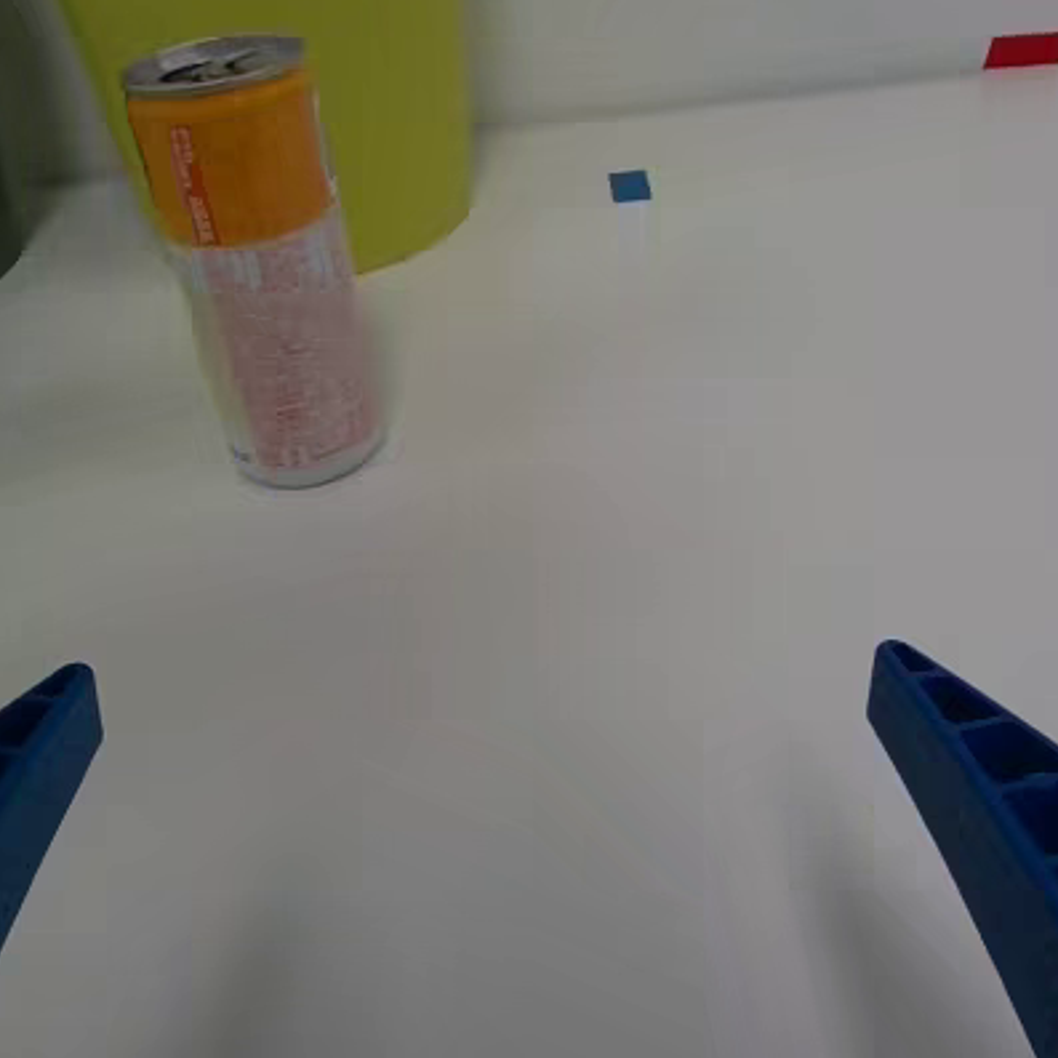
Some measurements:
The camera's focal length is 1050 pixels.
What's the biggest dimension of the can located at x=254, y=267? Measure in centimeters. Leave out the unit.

13.9

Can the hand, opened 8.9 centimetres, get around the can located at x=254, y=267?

yes

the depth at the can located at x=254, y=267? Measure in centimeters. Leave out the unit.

29.4

